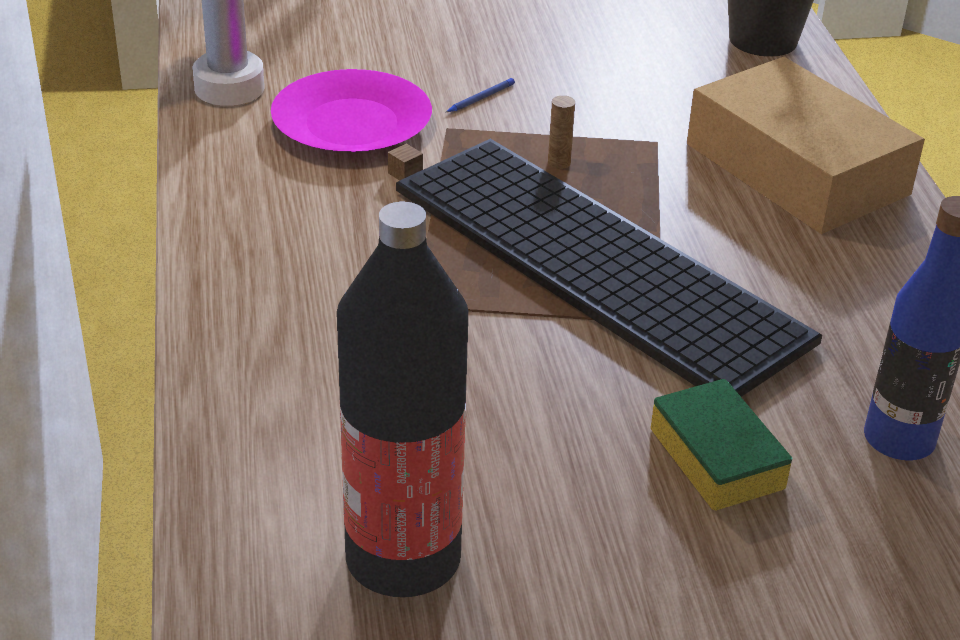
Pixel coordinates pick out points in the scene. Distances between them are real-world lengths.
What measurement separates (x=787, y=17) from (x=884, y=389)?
26.09 inches

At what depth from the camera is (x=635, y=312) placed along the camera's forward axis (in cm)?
138.1

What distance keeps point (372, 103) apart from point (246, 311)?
0.382 metres

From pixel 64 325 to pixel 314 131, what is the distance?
2.362 feet

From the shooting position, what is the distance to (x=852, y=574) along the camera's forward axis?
3.827 feet

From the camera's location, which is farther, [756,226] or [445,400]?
[756,226]

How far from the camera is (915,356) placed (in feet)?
3.950

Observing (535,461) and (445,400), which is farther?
(535,461)

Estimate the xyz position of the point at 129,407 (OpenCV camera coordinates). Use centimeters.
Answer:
(-60.7, 15.2, 266.6)

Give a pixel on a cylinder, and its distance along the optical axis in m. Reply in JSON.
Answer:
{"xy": [561, 131], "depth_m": 1.569}

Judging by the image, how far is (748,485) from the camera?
1211 millimetres

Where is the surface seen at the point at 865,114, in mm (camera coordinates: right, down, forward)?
(394, -210, 1574)

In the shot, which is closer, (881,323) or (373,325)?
(373,325)

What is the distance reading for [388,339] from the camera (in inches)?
39.00

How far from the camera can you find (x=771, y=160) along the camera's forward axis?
154.4 centimetres

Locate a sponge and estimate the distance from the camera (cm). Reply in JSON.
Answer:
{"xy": [720, 444], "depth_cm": 122.5}

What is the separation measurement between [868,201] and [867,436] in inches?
13.43

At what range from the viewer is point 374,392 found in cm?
101.7

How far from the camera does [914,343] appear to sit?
119.8 cm
